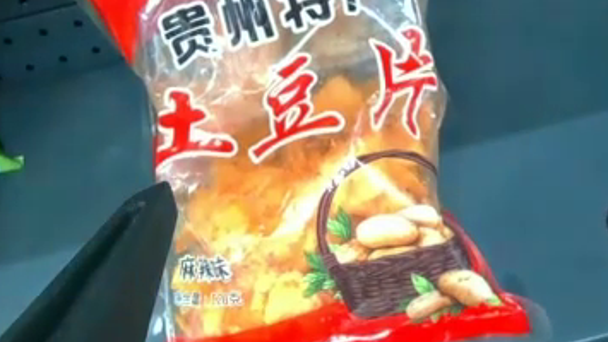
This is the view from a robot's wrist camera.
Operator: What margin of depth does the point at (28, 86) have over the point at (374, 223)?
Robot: 20.6 cm
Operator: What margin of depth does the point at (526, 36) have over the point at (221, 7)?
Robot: 11.7 cm
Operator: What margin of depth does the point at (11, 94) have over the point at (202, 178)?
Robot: 17.6 cm
